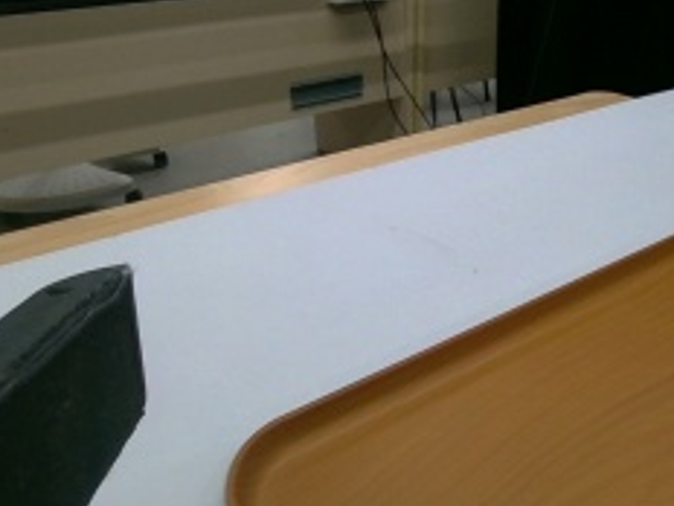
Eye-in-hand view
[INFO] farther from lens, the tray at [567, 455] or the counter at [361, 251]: The counter.
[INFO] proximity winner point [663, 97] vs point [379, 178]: Point [379, 178].
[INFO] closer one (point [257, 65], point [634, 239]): Point [634, 239].
